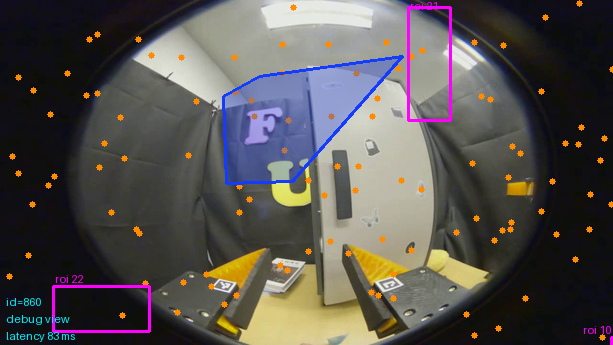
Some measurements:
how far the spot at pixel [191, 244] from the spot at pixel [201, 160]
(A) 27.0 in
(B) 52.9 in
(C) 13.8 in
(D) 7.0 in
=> A
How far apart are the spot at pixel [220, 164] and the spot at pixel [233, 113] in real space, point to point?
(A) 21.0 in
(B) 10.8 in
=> A
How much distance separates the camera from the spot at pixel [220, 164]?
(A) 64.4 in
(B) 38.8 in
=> B
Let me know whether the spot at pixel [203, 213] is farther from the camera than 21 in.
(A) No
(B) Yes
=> B
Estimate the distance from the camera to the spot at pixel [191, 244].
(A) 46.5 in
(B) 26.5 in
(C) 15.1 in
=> B
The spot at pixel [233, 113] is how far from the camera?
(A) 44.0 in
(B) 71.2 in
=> A
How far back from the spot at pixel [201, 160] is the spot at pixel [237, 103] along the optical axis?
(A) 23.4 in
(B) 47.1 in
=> B
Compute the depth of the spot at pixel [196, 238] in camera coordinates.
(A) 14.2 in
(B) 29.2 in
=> B
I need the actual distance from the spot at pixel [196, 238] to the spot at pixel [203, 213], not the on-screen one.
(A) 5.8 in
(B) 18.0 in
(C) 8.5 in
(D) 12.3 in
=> C
